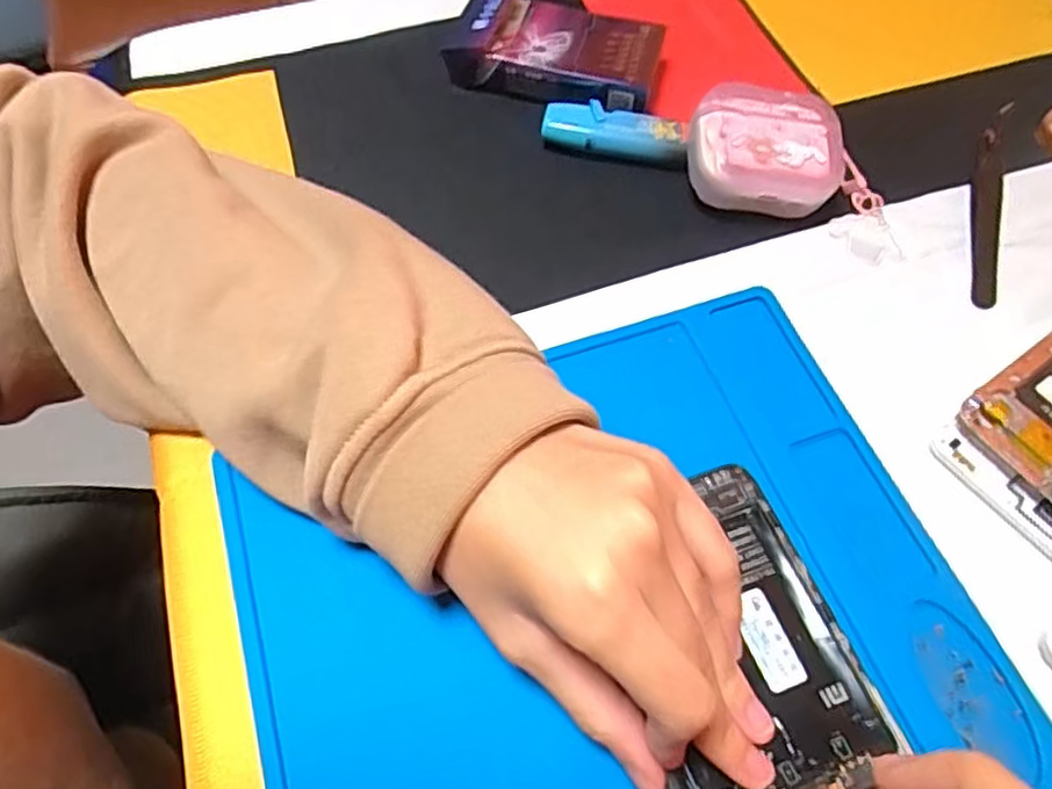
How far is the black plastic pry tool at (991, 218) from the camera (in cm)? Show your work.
Edge pixels: (1001, 105), (981, 309)
True size parallel to the image plane ~ 9.2 cm
Apparent size = sqrt((1001 - 981)**2 + (309 - 105)**2) = 205 px
Focal length ~ 730 px
Depth = focal length * true size / apparent size = 730 * 9.2 / 205 = 32.8 cm
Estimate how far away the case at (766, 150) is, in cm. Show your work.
Edge pixels: (686, 150), (845, 150)
True size parallel to the image plane ~ 7.0 cm
Apparent size = 845 - 686 = 159 px
Depth = focal length * true size / apparent size = 730 * 7.0 / 159 = 32.1 cm
